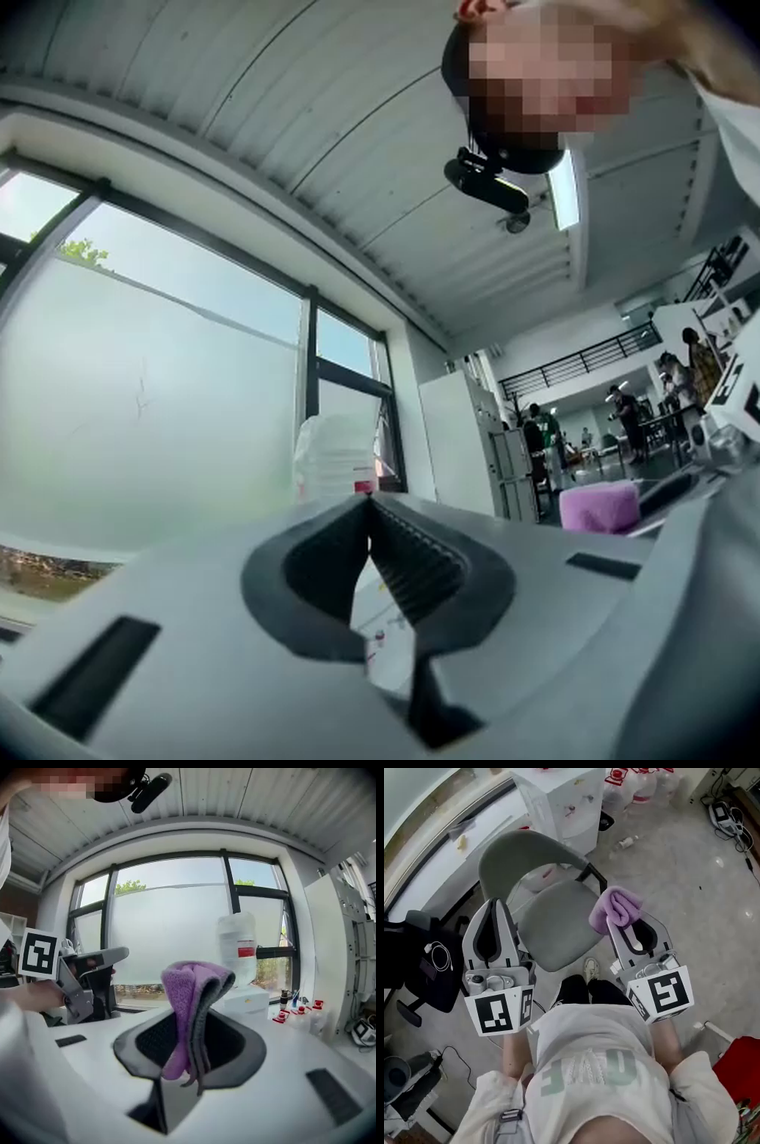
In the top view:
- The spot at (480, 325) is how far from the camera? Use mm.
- 2727 mm
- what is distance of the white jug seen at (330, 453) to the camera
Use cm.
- 61.3 cm
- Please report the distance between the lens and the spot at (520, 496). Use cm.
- 167.1 cm
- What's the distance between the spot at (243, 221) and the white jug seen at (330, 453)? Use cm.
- 146.6 cm
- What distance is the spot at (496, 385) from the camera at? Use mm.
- 5106 mm
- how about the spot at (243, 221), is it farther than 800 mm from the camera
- Yes
